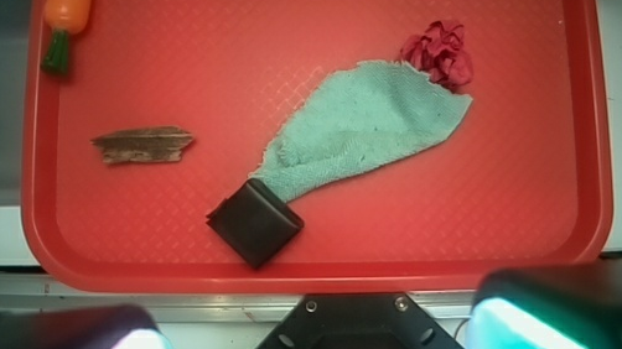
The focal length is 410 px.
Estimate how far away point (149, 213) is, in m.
0.28
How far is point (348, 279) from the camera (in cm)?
26.8
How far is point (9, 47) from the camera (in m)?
0.29
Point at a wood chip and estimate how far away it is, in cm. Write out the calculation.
Location: (140, 145)
Edge pixels: (98, 147), (190, 143)
Span in the image = √((190 - 98)² + (147 - 143)²) = 92 px
Actual span ≈ 6.3 cm
Depth = focal length × actual span / span in the image = 410 × 6.3 / 92 = 28.1 cm
